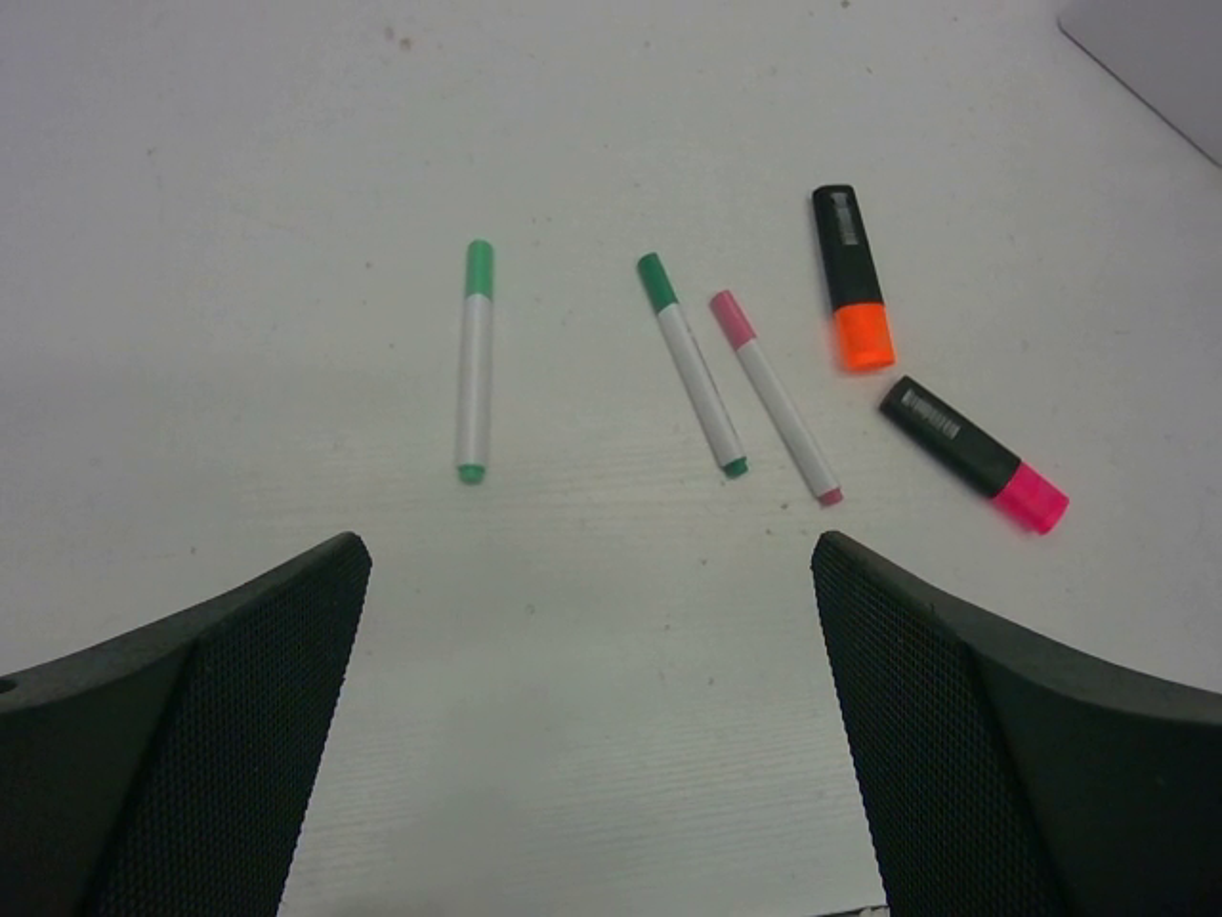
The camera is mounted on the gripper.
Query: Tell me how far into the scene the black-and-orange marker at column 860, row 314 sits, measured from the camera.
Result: 38.4 cm.
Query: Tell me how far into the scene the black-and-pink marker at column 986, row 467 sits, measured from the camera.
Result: 37.4 cm.
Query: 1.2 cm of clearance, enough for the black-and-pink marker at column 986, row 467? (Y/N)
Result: N.
